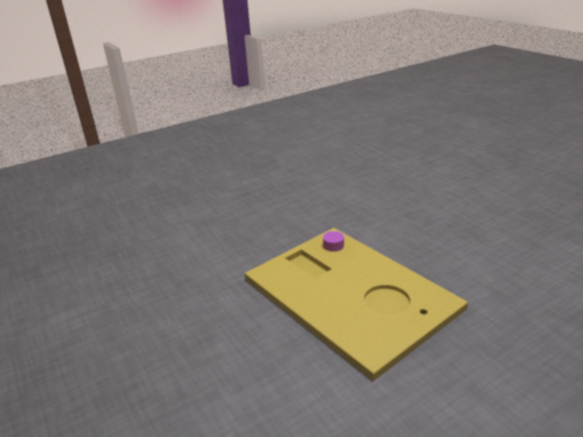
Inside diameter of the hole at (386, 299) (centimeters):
3.7cm
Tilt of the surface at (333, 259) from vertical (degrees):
90°
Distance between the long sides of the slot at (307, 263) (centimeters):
2.0cm
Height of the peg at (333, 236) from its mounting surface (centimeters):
1.0cm
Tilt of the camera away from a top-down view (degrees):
59°
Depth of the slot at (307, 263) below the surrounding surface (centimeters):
0.6cm
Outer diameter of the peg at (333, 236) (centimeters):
2.0cm
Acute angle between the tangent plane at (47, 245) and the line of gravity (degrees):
90°
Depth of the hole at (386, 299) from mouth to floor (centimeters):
0.4cm
